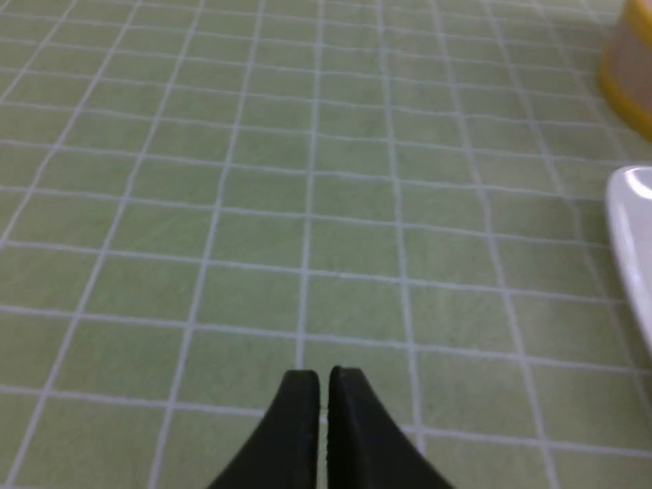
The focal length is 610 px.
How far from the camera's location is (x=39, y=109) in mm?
380

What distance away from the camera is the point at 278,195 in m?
0.341

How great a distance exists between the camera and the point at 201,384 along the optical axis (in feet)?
0.817

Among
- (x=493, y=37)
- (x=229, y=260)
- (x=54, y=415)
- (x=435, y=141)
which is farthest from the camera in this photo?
(x=493, y=37)

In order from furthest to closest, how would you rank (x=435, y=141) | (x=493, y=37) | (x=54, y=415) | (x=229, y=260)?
(x=493, y=37), (x=435, y=141), (x=229, y=260), (x=54, y=415)

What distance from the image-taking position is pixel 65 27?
0.456 meters

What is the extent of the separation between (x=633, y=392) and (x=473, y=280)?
84mm

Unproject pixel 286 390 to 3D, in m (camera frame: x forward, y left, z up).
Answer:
(0.101, 0.007, -0.024)

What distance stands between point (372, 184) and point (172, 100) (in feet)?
0.485

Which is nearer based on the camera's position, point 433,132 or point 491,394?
point 491,394

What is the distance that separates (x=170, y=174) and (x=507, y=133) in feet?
0.715

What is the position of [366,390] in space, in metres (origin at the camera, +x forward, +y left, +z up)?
(0.102, -0.007, -0.024)

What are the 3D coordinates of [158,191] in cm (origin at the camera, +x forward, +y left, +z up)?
(33.5, 9.2, 2.9)

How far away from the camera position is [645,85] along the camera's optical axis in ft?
1.374

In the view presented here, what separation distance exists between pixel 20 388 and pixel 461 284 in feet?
0.662

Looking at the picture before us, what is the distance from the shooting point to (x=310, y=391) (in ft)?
0.339

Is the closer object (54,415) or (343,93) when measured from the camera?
(54,415)

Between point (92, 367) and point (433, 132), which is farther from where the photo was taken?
point (433, 132)

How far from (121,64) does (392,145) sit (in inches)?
7.86

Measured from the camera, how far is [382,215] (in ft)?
1.105

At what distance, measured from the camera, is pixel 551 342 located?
283 mm

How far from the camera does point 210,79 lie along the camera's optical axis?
1.389 feet

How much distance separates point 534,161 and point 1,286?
30.6 centimetres
